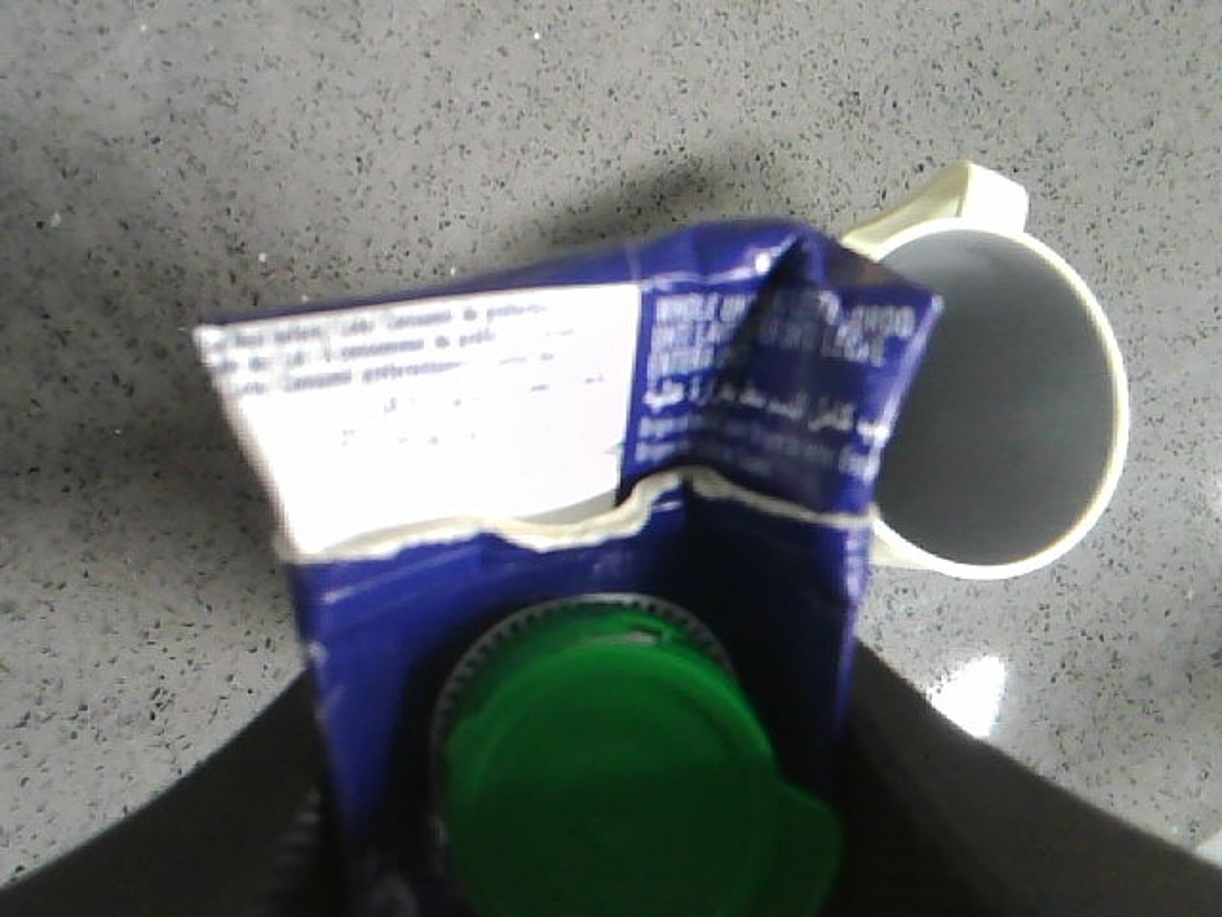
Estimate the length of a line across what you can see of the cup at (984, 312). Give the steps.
Actual size ≈ 10.7 cm
Opposite edges: (970, 164), (1009, 576)
Apparent size = √((1009 - 970)² + (576 - 164)²) = 414 px
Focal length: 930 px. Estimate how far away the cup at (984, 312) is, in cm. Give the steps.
Depth = focal length · actual size / apparent size = 930 · 10.7 / 414 = 24.0 cm
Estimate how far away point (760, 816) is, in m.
0.078
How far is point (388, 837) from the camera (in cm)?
8.5
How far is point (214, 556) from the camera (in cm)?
26.8
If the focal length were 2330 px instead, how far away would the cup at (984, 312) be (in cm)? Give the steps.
Depth = focal length · actual size / apparent size = 2330 · 10.7 / 414 = 60.2 cm
